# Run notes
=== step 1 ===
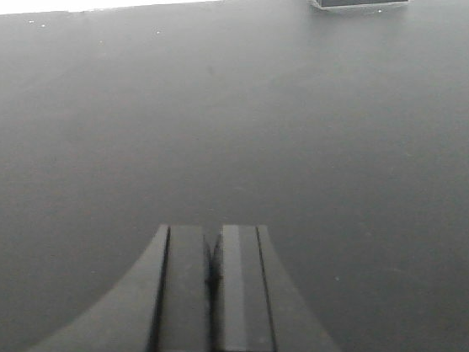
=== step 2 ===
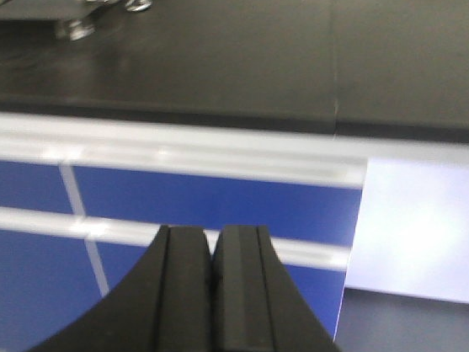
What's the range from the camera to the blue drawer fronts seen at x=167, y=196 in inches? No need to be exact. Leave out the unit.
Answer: 23
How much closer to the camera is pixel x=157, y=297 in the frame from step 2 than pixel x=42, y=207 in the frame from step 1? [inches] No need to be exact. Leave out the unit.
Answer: 10
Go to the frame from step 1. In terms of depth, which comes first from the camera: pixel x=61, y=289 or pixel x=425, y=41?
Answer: pixel x=61, y=289
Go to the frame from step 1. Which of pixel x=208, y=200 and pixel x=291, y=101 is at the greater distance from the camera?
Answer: pixel x=291, y=101
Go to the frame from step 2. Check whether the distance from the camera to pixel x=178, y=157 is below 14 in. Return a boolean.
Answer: false
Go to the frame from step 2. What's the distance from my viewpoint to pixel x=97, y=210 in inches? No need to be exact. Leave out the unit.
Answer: 25
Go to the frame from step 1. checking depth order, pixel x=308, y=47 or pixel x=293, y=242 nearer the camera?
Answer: pixel x=293, y=242
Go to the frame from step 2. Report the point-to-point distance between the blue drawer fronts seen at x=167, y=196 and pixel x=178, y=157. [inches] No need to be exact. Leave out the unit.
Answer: 3
